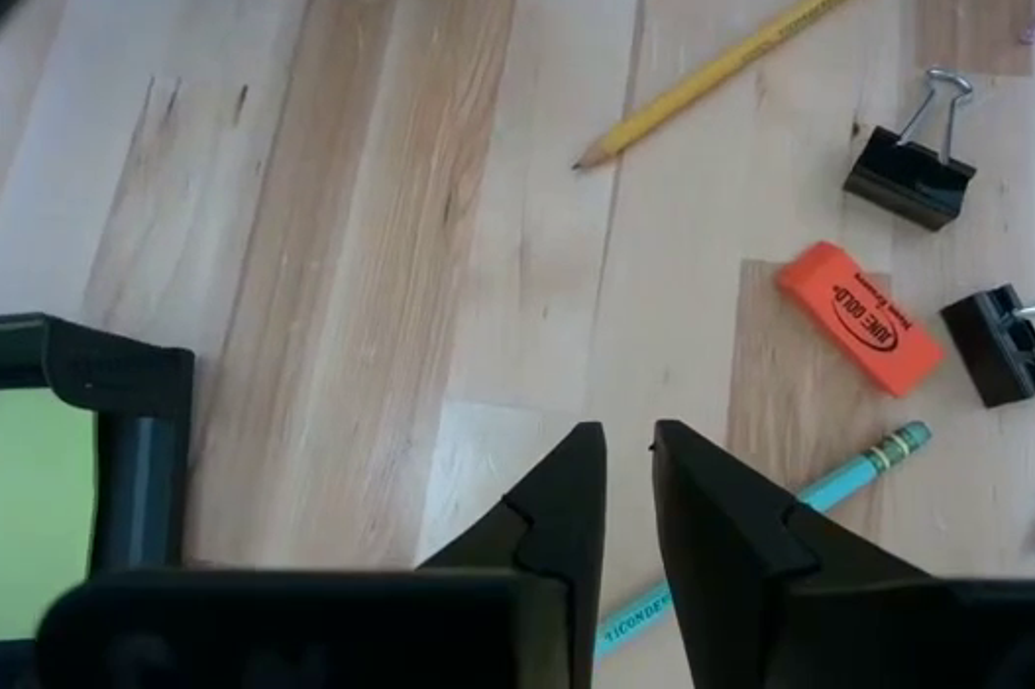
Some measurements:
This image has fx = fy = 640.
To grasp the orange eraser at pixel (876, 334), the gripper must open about 20 millimetres.
